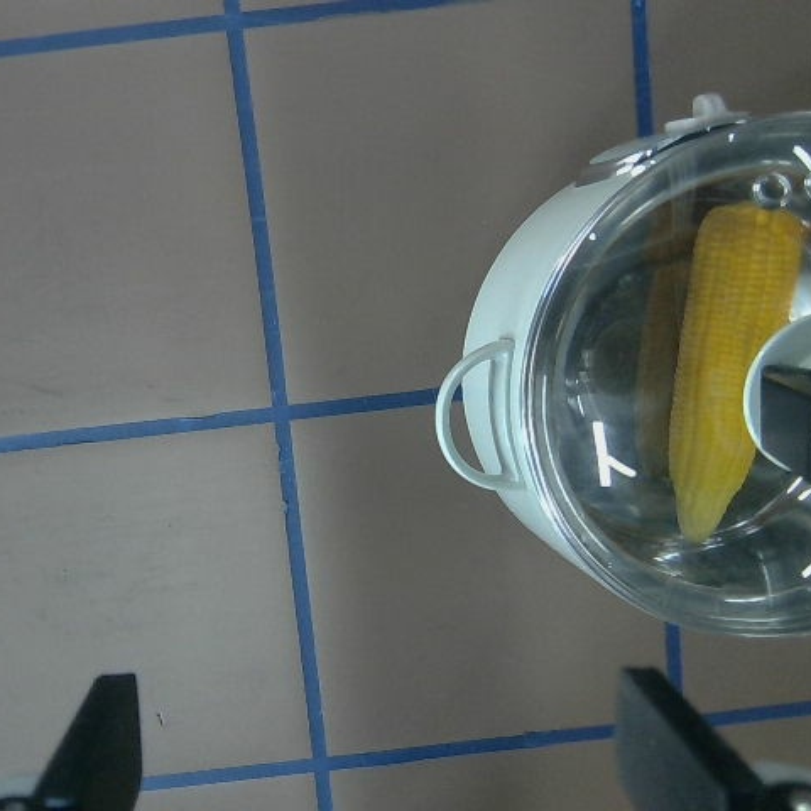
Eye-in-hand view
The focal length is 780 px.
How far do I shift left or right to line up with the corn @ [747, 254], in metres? 0.207 m to the right.
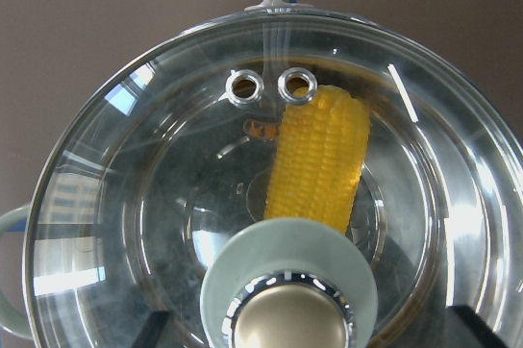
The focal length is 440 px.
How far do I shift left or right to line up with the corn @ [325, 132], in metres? 0.015 m to the right.
